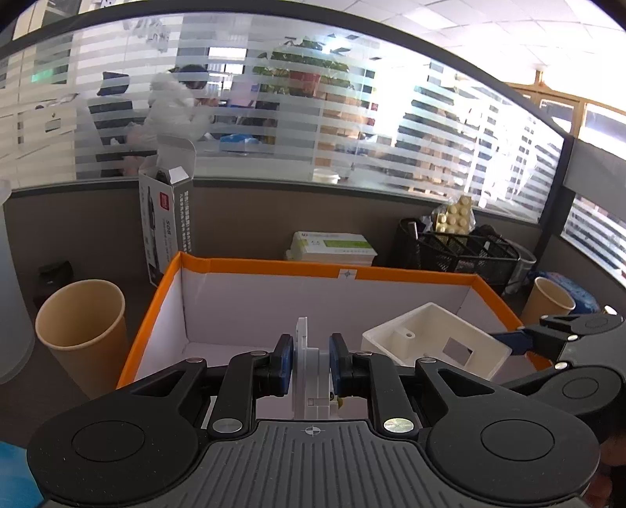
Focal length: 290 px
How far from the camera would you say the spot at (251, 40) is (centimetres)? 25 cm
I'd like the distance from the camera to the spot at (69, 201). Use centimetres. 27 cm
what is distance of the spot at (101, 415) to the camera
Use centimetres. 5 cm
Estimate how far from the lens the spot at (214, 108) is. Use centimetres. 28 cm
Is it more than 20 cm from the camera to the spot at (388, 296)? Yes
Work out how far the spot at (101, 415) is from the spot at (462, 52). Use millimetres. 5349 mm
